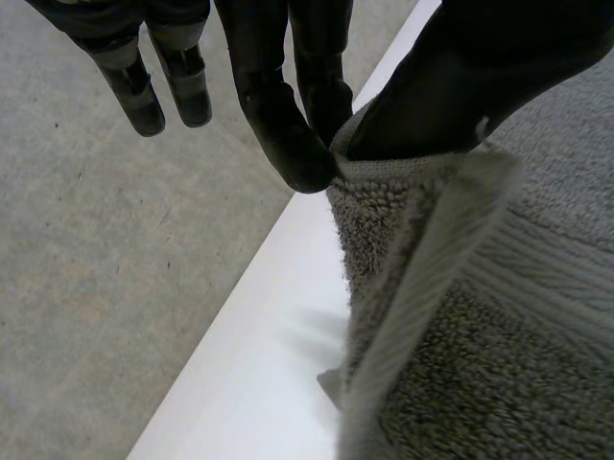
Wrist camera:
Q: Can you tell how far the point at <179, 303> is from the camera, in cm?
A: Approximately 54 cm.
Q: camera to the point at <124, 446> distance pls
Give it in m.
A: Approximately 0.50 m.
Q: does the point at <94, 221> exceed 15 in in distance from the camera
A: Yes.
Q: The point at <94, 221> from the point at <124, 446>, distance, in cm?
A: Approximately 30 cm.
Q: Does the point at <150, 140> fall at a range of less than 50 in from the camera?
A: Yes.
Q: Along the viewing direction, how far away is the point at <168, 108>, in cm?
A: Approximately 54 cm.
